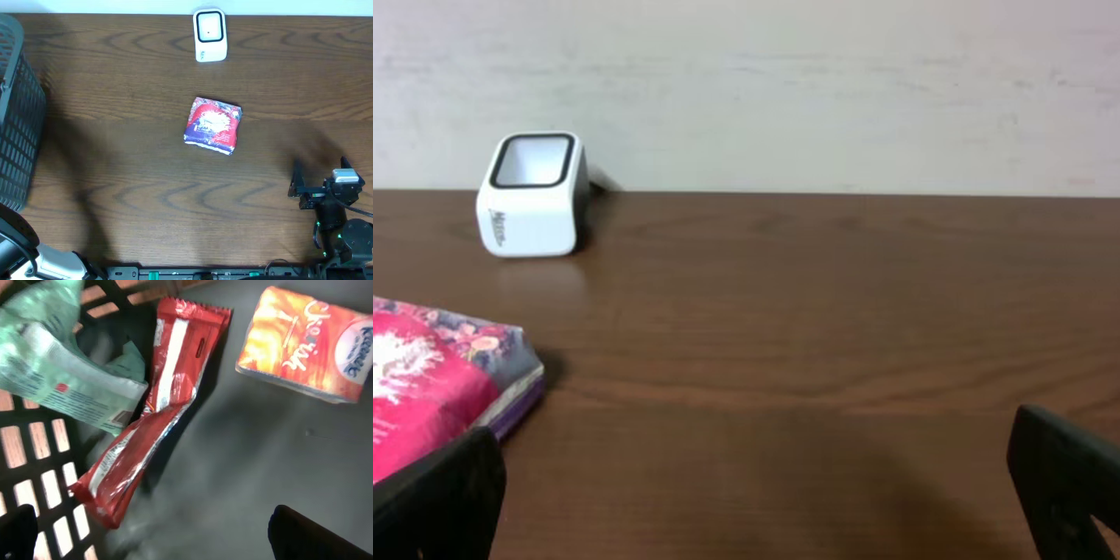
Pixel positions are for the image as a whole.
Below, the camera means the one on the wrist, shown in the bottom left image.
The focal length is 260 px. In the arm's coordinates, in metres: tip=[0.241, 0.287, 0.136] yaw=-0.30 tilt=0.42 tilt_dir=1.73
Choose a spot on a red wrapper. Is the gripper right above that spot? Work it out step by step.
Red wrapper: pixel (150, 418)
Where the gripper would land: (180, 456)
Error right in the image ≈ -0.019 m
Error up in the image ≈ 0.032 m
Image right, in the arm's axes = (cos(yaw), sin(yaw)) = (cos(-0.30), sin(-0.30)) = (0.955, -0.296)
Image up, in the arm's axes = (-sin(yaw), cos(yaw)) = (0.296, 0.955)
Move = error right * image right + error up * image up = -0.019 * (0.955, -0.296) + 0.032 * (0.296, 0.955) = (-0.009, 0.036) m
Target = tip + move = (0.241, 0.287) + (-0.009, 0.036) = (0.232, 0.323) m
Length of the move = sqrt((-0.009)^2 + 0.036^2) = 0.037 m
Lined up (within 0.02 m)? 0.037 >= 0.02, so no
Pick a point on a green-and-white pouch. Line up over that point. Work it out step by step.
Green-and-white pouch: pixel (53, 361)
Where the gripper would land: (180, 456)
Error right in the image ≈ -0.056 m
Error up in the image ≈ 0.063 m
Image right, in the arm's axes = (cos(yaw), sin(yaw)) = (cos(-0.30), sin(-0.30)) = (0.955, -0.296)
Image up, in the arm's axes = (-sin(yaw), cos(yaw)) = (0.296, 0.955)
Move = error right * image right + error up * image up = -0.056 * (0.955, -0.296) + 0.063 * (0.296, 0.955) = (-0.035, 0.077) m
Target = tip + move = (0.241, 0.287) + (-0.035, 0.077) = (0.206, 0.364) m
Length of the move = sqrt((-0.035)^2 + 0.077^2) = 0.085 m
Already lined up (within 0.02 m)? 0.085 >= 0.02, so no
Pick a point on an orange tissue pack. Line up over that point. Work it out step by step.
Orange tissue pack: pixel (315, 345)
Where the gripper would land: (180, 456)
Error right in the image ≈ 0.082 m
Error up in the image ≈ 0.078 m
Image right, in the arm's axes = (cos(yaw), sin(yaw)) = (cos(-0.30), sin(-0.30)) = (0.955, -0.296)
Image up, in the arm's axes = (-sin(yaw), cos(yaw)) = (0.296, 0.955)
Move = error right * image right + error up * image up = 0.082 * (0.955, -0.296) + 0.078 * (0.296, 0.955) = (0.101, 0.050) m
Target = tip + move = (0.241, 0.287) + (0.101, 0.050) = (0.342, 0.337) m
Length of the move = sqrt(0.101^2 + 0.050^2) = 0.113 m
Already lined up (within 0.02 m)? 0.113 >= 0.02, so no
